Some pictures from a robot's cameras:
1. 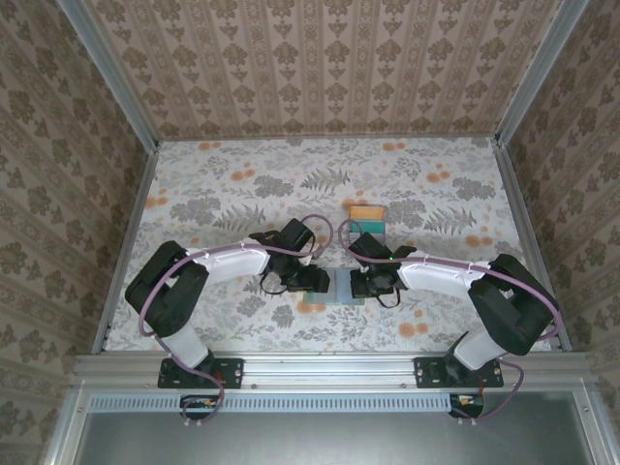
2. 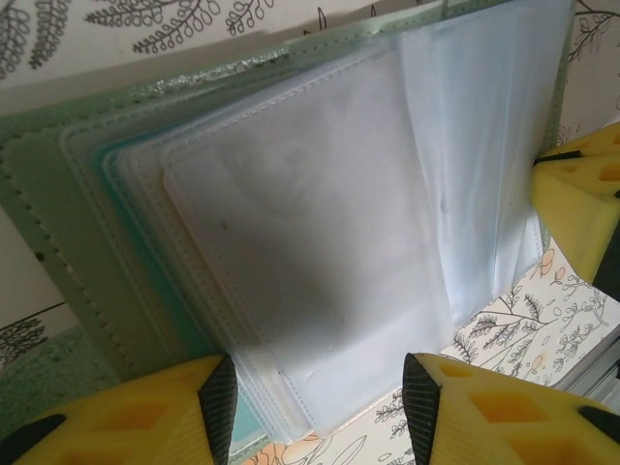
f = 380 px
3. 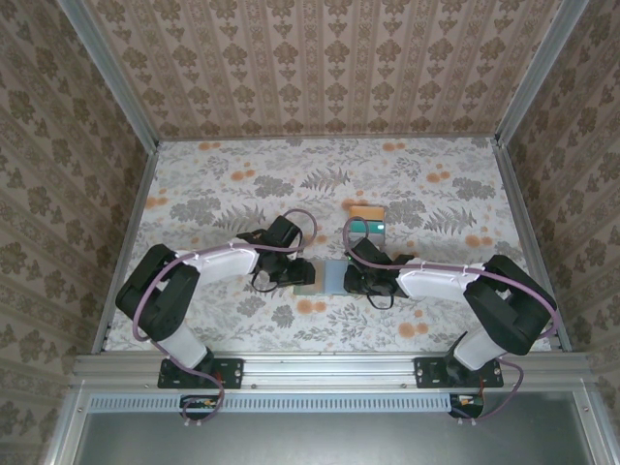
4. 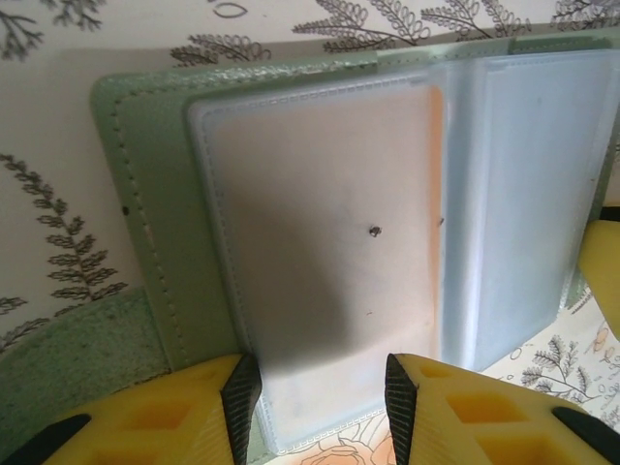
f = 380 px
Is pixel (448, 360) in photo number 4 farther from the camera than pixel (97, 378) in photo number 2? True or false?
True

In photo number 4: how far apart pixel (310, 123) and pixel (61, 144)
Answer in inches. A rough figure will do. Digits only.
2

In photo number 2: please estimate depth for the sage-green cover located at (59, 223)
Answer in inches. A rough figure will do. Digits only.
3

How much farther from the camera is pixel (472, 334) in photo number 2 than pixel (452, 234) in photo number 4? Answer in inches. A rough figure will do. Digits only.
2

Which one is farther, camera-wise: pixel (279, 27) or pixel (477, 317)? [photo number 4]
pixel (477, 317)

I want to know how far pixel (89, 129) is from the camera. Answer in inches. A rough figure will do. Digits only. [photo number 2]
3

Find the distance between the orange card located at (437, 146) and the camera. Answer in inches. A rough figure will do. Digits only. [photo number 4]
4

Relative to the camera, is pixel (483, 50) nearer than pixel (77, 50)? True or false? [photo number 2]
False

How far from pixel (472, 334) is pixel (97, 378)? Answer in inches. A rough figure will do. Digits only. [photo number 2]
6

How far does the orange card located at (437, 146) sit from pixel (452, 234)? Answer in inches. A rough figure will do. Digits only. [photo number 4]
1

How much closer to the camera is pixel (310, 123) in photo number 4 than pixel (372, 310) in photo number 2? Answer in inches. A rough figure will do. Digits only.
1

